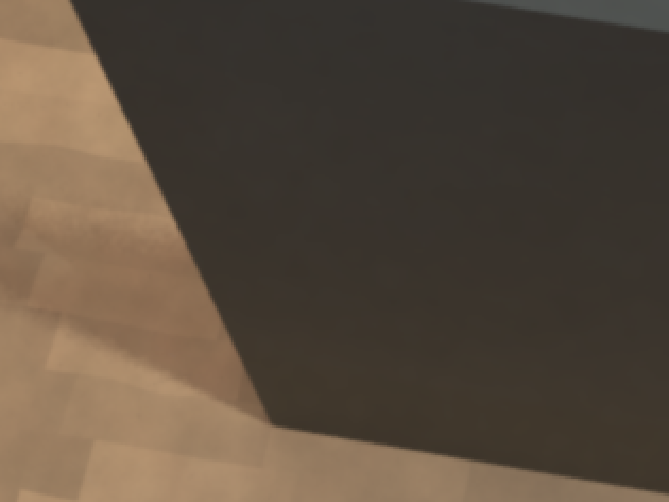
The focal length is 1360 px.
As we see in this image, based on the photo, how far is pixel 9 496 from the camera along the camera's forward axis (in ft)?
4.33

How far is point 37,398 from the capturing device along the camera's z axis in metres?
1.35

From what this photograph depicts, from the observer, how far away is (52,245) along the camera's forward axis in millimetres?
1411

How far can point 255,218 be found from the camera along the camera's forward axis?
2.667 feet
